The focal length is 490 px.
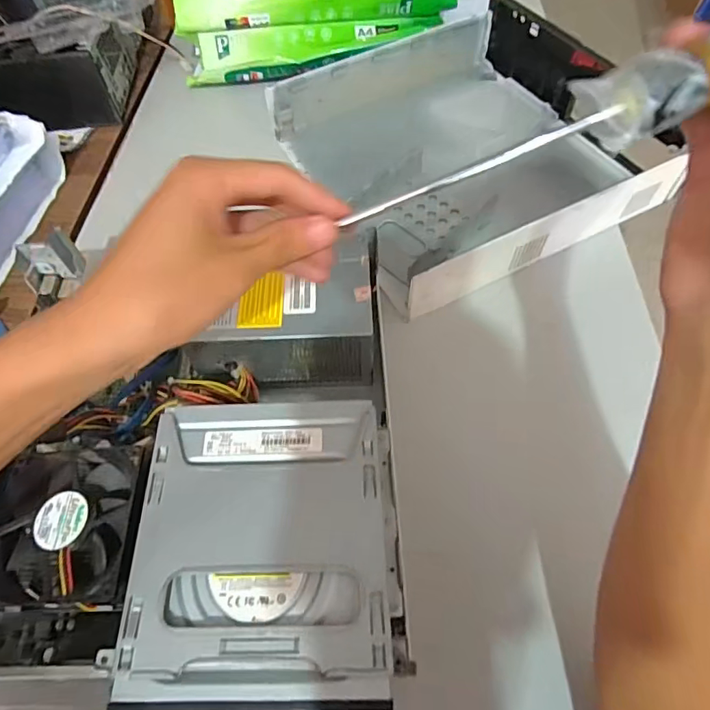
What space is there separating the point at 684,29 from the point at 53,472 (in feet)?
1.395

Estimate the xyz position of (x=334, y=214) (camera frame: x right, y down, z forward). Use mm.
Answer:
(-11, -72, 243)

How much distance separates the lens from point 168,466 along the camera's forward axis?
0.314 m

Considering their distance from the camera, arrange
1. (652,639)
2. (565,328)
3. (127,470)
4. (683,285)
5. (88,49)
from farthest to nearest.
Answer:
(88,49) → (565,328) → (127,470) → (652,639) → (683,285)

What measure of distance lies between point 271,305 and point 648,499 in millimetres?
268

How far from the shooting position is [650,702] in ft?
0.797

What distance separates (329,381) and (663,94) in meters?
0.303

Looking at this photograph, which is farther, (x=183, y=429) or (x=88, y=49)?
(x=88, y=49)

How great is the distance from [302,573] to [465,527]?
14.4 cm

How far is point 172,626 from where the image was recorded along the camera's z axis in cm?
27.6

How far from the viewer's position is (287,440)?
0.326m

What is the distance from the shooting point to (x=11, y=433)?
7.61 inches

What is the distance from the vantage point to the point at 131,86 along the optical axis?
70.3 cm

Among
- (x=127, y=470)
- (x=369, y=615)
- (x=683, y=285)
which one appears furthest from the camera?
(x=127, y=470)

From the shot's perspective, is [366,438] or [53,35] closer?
[366,438]

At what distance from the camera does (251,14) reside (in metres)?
0.624

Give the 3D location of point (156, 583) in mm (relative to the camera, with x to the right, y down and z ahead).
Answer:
(-114, 130, 282)

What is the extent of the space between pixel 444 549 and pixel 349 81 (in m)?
0.552

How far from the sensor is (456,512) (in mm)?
385

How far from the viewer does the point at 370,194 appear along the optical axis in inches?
21.90

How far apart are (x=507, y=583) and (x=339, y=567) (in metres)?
0.137

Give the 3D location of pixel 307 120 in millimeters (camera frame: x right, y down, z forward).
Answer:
(-63, -309, 619)

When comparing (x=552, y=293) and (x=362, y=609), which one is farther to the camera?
(x=552, y=293)
